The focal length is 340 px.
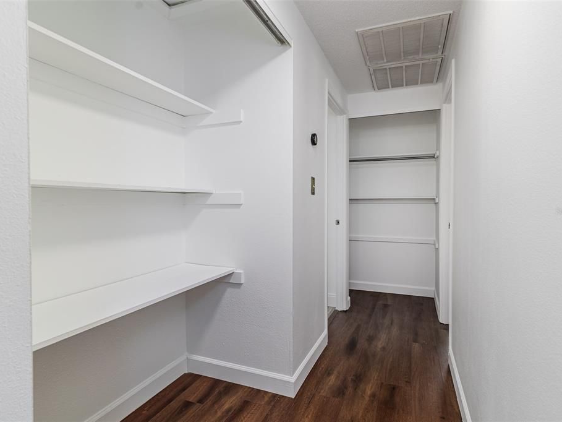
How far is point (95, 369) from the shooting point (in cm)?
167

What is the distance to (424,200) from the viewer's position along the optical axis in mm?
4274

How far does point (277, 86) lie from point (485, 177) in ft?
4.03

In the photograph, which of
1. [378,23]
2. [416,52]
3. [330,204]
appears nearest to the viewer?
[378,23]

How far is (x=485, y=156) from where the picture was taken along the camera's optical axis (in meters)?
1.45

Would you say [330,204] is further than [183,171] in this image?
Yes

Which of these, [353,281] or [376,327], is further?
[353,281]

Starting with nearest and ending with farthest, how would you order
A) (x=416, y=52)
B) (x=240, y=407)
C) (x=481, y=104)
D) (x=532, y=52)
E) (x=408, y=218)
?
(x=532, y=52)
(x=481, y=104)
(x=240, y=407)
(x=416, y=52)
(x=408, y=218)

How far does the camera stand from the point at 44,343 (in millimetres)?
1078

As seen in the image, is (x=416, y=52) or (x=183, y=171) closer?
(x=183, y=171)

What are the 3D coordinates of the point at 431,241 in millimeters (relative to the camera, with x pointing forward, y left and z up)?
(4177, -1817, -364)

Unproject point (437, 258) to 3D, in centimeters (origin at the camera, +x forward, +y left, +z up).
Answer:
(372, -168, -52)

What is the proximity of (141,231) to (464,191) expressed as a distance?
6.13 ft

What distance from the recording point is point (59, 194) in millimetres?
1490

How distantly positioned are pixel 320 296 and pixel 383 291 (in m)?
2.01

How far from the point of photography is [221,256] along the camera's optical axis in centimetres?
223

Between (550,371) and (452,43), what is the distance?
7.92 feet

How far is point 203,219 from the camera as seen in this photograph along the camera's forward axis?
2266 millimetres

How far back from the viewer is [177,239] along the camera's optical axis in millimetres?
2255

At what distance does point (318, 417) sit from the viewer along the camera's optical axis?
1880mm

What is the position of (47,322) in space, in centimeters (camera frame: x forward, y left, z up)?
(123, 85, -41)

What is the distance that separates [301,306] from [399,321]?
1.60 metres

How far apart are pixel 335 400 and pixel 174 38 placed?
2.47 m
